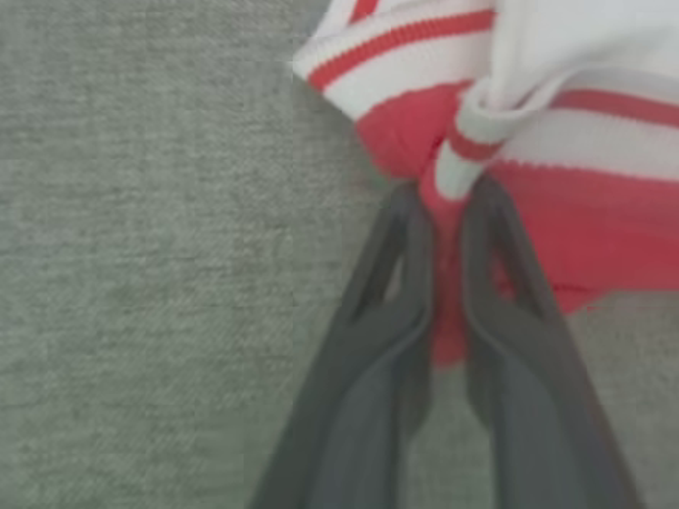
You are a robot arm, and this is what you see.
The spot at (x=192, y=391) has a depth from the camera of 126 millimeters.
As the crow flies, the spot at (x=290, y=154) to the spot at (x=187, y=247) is 22 millimeters.
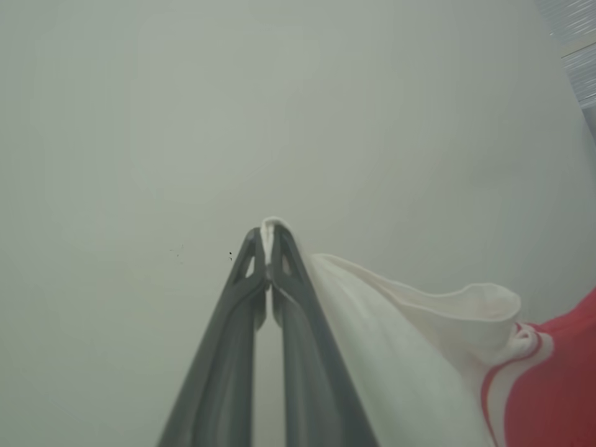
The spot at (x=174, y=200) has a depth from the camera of 469 millimeters.
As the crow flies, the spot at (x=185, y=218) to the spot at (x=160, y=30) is 311 millimeters.
